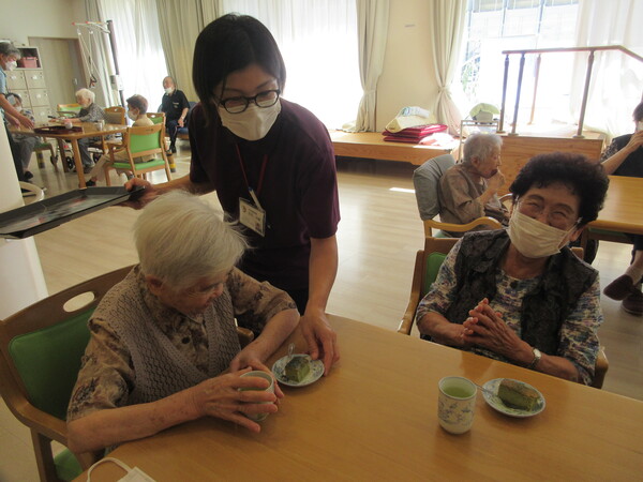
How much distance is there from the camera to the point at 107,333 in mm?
1004

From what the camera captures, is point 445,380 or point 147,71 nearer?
point 445,380

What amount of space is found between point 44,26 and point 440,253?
11890 millimetres

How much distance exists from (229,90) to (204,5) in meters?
8.74

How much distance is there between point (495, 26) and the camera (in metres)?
6.10

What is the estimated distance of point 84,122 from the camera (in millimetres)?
6809

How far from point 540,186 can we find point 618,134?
16.4 ft

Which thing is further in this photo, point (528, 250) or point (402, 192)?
point (402, 192)

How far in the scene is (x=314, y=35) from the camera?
755 centimetres

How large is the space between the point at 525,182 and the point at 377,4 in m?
6.22

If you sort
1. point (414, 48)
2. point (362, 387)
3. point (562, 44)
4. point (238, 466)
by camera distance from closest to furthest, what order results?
1. point (238, 466)
2. point (362, 387)
3. point (562, 44)
4. point (414, 48)

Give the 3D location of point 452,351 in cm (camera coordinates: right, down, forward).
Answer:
(35, 30, 119)

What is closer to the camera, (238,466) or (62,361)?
(238,466)

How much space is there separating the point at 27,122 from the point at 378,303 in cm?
543

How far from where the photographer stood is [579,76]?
559 centimetres

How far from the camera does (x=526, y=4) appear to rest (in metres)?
5.78

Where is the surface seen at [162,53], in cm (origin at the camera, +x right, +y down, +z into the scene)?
(-350, -414, 988)

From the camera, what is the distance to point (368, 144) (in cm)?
648

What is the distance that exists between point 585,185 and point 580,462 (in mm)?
815

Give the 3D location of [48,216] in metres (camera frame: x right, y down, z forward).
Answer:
(-0.85, -0.08, 1.40)

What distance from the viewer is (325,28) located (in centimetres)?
741

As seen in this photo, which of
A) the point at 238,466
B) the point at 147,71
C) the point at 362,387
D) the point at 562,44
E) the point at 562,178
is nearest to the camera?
the point at 238,466

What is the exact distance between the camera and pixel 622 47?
424cm
